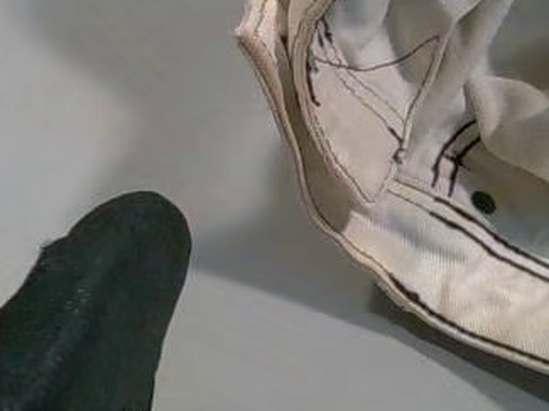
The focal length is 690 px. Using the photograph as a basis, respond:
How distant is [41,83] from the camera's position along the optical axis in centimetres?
25.9

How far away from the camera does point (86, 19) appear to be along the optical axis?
0.967ft

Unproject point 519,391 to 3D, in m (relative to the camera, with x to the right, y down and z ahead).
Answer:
(0.064, 0.049, 0.179)

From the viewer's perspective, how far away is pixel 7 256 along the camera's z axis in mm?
199

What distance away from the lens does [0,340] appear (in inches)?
2.59

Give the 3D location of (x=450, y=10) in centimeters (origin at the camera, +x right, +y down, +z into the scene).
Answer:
(5.1, -5.6, 19.4)

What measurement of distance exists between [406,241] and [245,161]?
0.219 ft

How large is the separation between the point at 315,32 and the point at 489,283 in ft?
0.290

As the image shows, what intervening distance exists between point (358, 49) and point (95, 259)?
0.133 m

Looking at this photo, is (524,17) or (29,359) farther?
(524,17)

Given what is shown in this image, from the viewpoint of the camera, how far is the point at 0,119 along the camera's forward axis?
0.792 feet

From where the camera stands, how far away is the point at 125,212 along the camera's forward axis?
0.299 feet

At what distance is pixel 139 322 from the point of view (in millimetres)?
83

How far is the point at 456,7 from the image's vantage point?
193mm

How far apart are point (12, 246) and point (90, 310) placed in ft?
0.469

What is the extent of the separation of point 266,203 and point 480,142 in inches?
2.78

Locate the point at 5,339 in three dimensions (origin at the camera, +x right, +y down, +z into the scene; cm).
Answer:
(-2.5, 1.2, 6.6)

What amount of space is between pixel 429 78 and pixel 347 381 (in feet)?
0.300

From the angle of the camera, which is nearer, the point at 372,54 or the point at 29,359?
the point at 29,359

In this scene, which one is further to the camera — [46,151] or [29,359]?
[46,151]

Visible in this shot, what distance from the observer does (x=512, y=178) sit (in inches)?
8.19
